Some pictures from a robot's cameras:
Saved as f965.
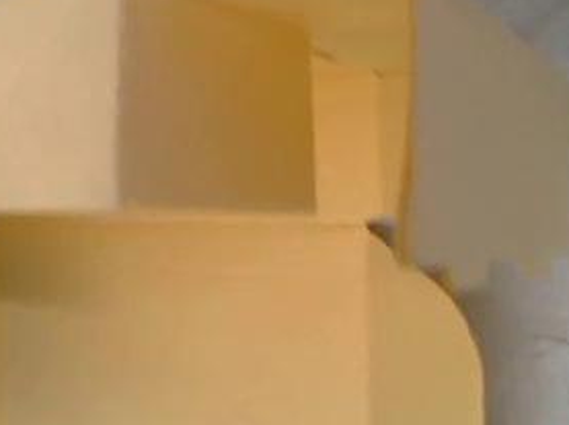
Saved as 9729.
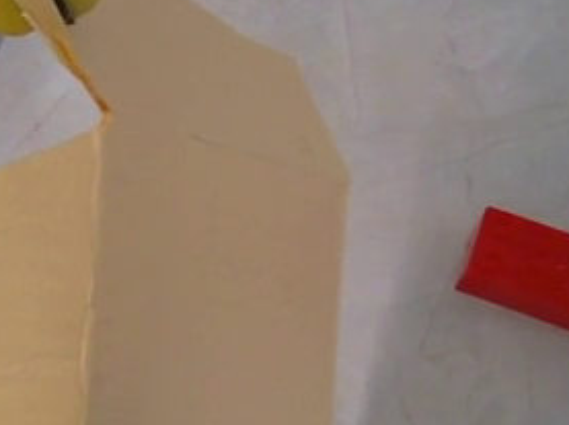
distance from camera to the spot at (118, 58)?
10.4 cm
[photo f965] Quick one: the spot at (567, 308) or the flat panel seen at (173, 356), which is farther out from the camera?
The flat panel seen at (173, 356)
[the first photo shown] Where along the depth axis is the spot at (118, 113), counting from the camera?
12.1 cm
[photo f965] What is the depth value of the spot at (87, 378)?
25.5 cm
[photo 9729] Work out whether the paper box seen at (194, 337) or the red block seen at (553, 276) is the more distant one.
The red block
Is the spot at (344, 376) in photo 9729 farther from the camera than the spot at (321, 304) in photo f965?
Yes
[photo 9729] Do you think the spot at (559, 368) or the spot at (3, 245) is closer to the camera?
The spot at (3, 245)
